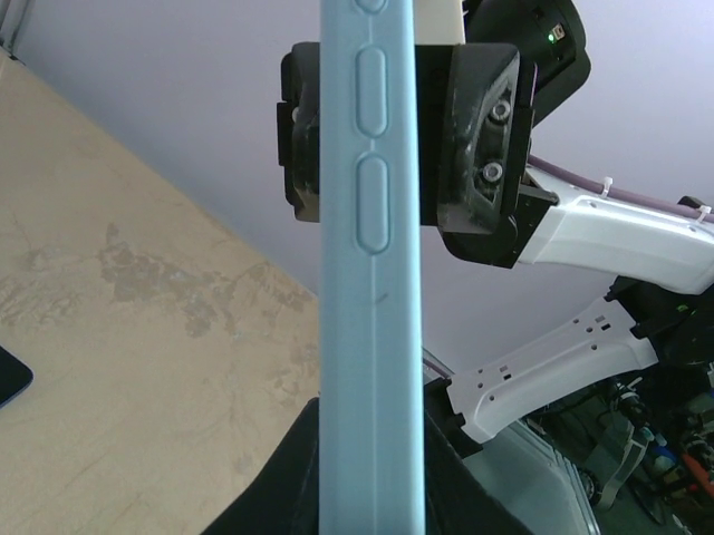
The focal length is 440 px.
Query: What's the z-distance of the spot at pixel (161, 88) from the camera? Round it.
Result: 26 inches or so.
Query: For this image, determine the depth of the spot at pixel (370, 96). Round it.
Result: Its depth is about 2 inches.
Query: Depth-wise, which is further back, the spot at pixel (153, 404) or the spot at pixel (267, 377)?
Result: It's the spot at pixel (267, 377).
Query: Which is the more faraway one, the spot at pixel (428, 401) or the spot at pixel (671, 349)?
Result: The spot at pixel (428, 401) is the more distant one.
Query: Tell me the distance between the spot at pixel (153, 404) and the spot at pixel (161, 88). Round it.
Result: Estimated: 19 inches.
